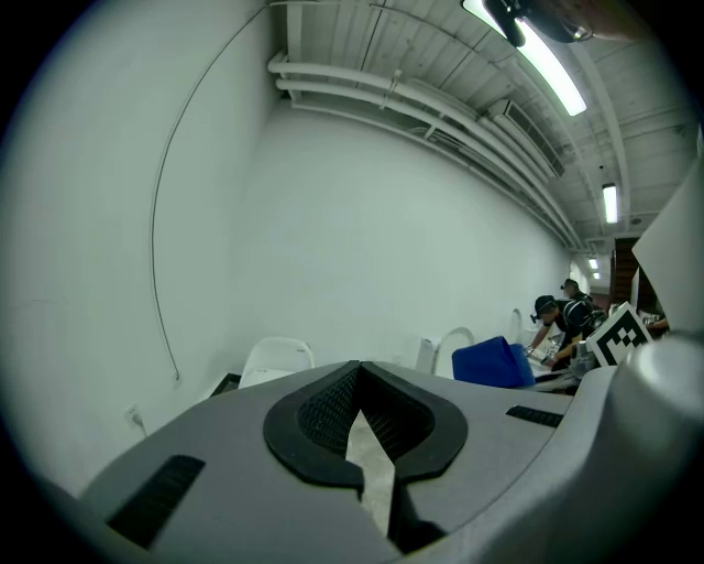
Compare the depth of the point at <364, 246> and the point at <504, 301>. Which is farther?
Looking at the point at <364, 246> and the point at <504, 301>, the one further back is the point at <504, 301>.
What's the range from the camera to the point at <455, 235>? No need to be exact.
The depth of the point at <455, 235> is 5ft.
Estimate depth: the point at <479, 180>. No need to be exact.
The depth of the point at <479, 180> is 5ft.
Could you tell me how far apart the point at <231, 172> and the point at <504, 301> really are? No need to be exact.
The distance separating the point at <231, 172> and the point at <504, 301> is roughly 10ft.
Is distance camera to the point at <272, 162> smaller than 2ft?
no
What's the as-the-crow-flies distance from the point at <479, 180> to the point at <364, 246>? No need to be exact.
The distance of the point at <479, 180> from the point at <364, 246> is about 6ft.
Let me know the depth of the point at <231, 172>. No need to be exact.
From the look of it, the point at <231, 172> is 3ft from the camera.
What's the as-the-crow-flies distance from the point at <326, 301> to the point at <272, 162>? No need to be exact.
The estimated distance from the point at <272, 162> to the point at <326, 301> is 4ft.
